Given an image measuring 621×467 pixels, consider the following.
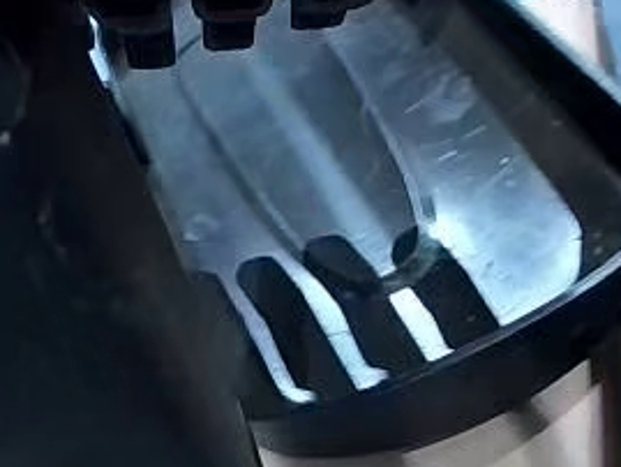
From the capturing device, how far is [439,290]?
19.9 centimetres

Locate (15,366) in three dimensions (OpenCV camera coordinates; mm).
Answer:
(-31, 14, 70)

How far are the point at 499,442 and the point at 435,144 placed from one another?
0.295ft

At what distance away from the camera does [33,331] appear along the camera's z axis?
0.067 meters

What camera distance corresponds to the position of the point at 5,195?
57 millimetres

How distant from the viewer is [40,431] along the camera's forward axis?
7.7cm

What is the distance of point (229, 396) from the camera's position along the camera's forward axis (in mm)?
106

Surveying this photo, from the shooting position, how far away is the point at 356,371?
0.194 metres

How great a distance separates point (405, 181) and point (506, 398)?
0.232 ft

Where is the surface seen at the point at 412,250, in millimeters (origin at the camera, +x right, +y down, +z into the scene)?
(27, 5, 209)

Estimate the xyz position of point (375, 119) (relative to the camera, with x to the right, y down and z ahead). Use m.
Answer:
(0.020, -0.038, 0.242)

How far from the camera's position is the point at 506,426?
18.8 centimetres

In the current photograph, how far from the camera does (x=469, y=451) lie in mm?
188

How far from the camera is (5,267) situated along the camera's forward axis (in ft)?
0.199
